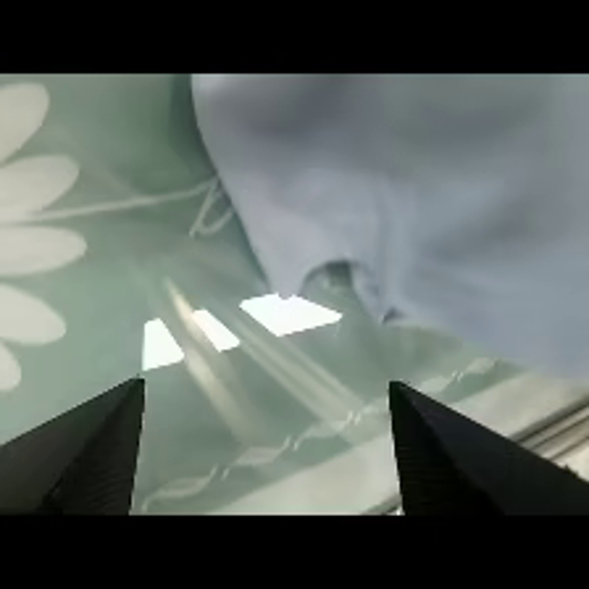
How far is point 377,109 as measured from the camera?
0.22 metres

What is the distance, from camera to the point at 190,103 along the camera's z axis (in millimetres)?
183

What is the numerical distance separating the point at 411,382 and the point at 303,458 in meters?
0.07

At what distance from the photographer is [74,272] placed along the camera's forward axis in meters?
0.18

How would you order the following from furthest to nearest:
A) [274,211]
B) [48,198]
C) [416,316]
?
[416,316], [274,211], [48,198]

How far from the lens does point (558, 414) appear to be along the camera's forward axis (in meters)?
0.41

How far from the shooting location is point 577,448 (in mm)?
406

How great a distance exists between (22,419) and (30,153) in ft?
0.26

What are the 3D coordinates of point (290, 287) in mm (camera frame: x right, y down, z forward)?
(6, -6, 233)

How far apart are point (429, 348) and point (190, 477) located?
13.0cm

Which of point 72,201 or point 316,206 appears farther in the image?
point 316,206

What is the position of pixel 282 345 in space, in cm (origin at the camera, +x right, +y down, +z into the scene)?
(0.3, 1.6, 24.4)

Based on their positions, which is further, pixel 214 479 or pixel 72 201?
pixel 214 479

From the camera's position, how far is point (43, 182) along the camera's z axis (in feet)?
0.55

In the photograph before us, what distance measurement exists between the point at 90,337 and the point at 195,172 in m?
0.06

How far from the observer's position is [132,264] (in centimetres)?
19.3

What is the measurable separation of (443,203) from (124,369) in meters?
0.14

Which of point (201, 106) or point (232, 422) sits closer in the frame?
point (201, 106)

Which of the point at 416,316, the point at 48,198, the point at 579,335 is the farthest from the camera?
the point at 579,335

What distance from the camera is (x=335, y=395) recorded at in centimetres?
27.6

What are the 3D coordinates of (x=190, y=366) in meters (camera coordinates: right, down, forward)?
(-0.029, 0.022, 0.222)

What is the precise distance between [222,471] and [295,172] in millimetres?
122

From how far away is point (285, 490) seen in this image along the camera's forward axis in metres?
0.28
